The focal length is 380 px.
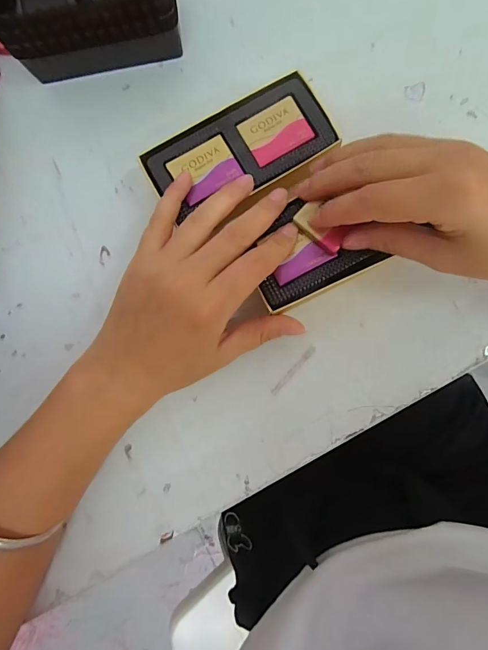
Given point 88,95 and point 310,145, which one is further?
point 88,95

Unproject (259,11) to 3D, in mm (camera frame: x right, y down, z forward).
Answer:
(11, -232, 264)

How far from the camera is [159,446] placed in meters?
0.247

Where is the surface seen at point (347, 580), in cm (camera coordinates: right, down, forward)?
(7.4, 18.2, 28.0)

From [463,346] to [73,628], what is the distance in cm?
112.9

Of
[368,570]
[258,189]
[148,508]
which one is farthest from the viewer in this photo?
[368,570]

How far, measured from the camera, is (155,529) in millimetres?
242

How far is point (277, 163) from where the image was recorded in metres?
0.224

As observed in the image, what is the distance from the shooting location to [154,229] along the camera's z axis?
0.692 ft

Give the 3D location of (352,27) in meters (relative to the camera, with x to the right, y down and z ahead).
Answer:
(0.079, -0.216, 0.258)

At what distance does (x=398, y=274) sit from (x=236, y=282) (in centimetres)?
11.5

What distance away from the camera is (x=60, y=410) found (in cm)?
20.6

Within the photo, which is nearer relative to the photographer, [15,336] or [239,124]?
[239,124]

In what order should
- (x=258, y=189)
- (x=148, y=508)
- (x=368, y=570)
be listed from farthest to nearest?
(x=368, y=570)
(x=148, y=508)
(x=258, y=189)

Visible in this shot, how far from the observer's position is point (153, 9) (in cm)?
22.1

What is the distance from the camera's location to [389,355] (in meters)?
0.241

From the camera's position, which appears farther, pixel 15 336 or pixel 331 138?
pixel 15 336

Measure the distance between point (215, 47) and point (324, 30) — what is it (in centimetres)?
8.0

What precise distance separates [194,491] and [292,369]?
0.317 ft

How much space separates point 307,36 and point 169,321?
23.6 cm

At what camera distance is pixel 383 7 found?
10.11 inches

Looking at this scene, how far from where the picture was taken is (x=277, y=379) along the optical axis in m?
0.243

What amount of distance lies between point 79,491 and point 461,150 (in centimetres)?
26.2
